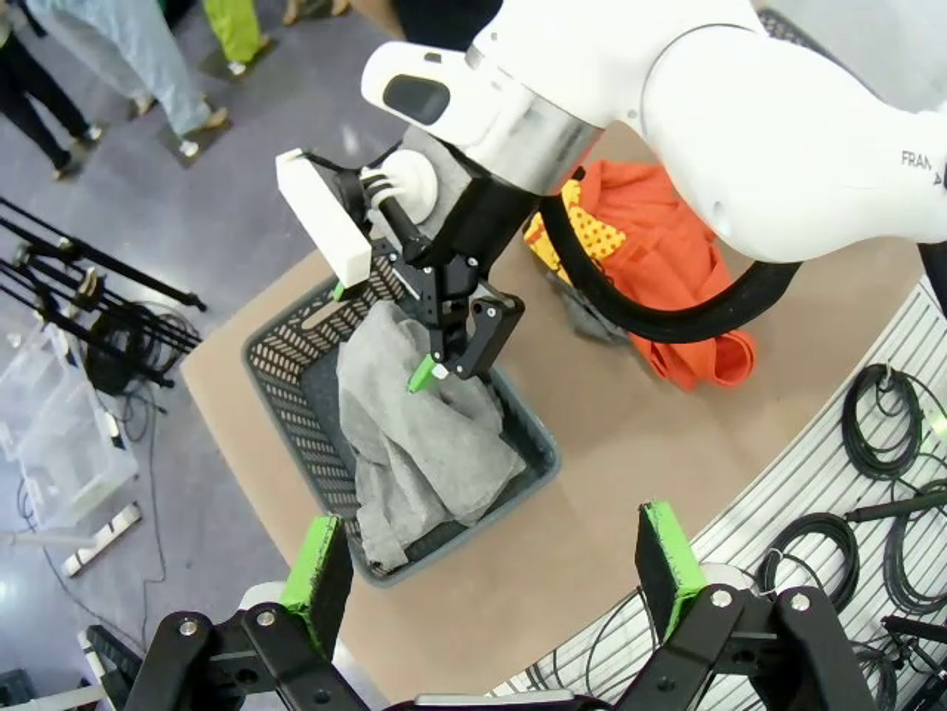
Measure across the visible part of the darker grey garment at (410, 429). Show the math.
Physical span ~ 23.5 cm
Edges: (364, 321), (449, 518)
Apparent span = sqrt((449 - 364)**2 + (518 - 321)**2) = 215 px
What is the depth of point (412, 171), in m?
0.255
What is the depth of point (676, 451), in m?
0.587
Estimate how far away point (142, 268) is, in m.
1.850
